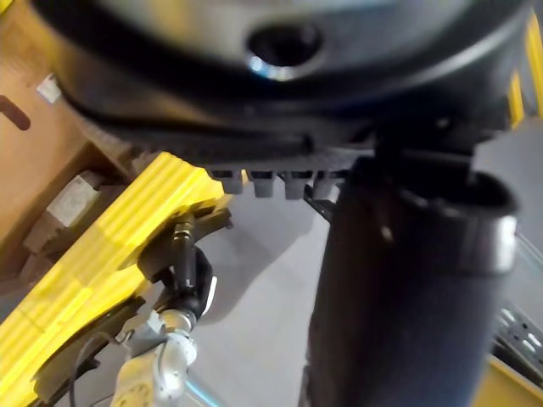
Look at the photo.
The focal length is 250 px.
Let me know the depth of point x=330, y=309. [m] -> 0.062 meters
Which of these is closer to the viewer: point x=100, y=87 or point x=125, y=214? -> point x=100, y=87
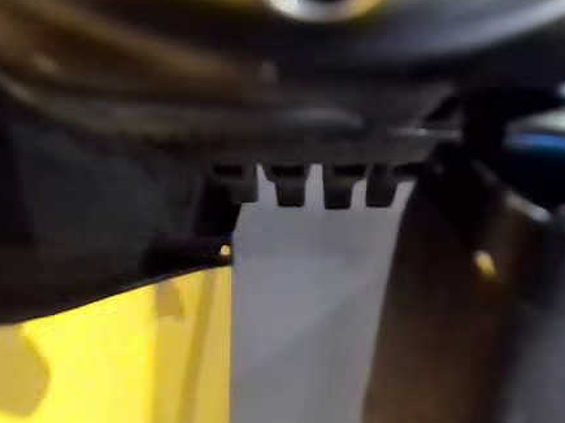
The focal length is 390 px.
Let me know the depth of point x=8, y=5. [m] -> 0.056 meters
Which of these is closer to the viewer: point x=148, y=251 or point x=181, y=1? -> point x=181, y=1
